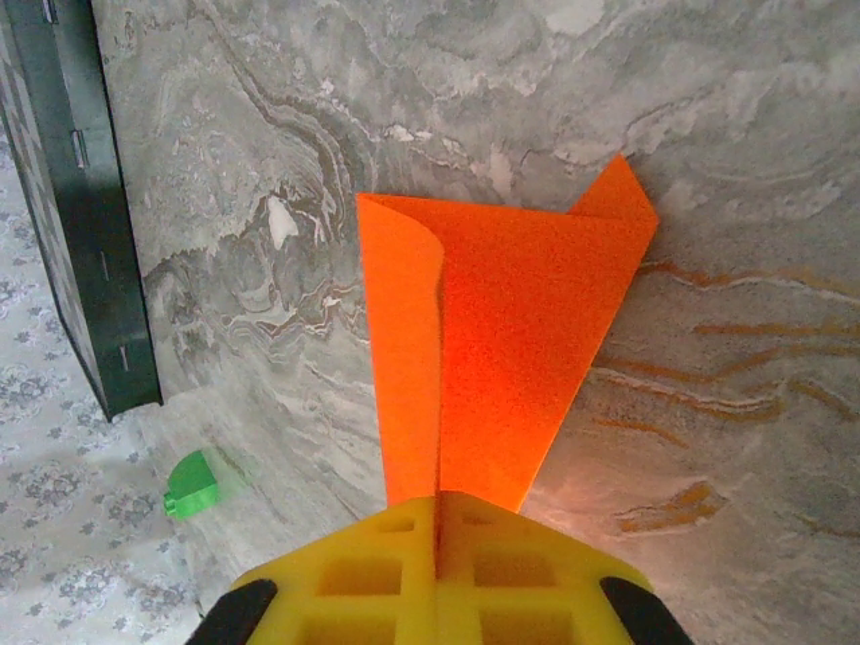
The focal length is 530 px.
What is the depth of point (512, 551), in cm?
7.1
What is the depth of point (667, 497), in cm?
9.5
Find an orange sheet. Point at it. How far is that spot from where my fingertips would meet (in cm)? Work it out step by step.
Where the fingertips would meet: at (437, 521), depth ≈ 9.3 cm
Orange sheet: at (493, 301), depth ≈ 10.7 cm
Forward = object depth − fingertip depth = 10.7 − 9.3 = 1.4 cm
Right of the fingertips ≈ 1.1 cm
Down from the fingertips ≈ -4.0 cm
Straight-line distance = √(forward² + right² + down²) = √(1.4² + 1.1² + (-4.0)²) = 4.4 cm
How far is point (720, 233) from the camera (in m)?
0.076
